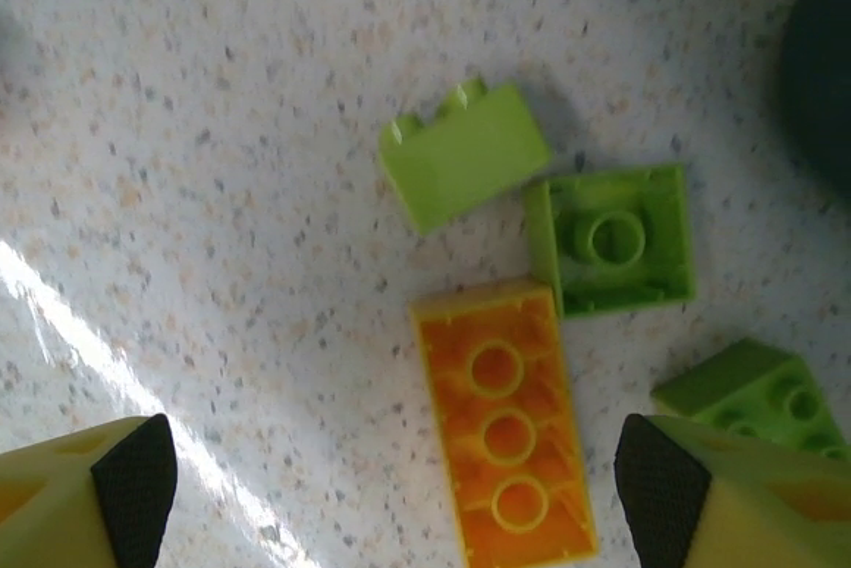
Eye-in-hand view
Operator: To swap the square green brick @ (x=608, y=242) and the tilted green brick @ (x=465, y=154), which way should someone at the camera slide the tilted green brick @ (x=465, y=154), left or right?
[A] right
[B] left
Robot: A
Operator: For the tilted green brick @ (x=465, y=154) to have a smaller x coordinate than the square green brick @ (x=608, y=242), which way must the x-axis increase across the image: left or right?
[A] left
[B] right
Robot: B
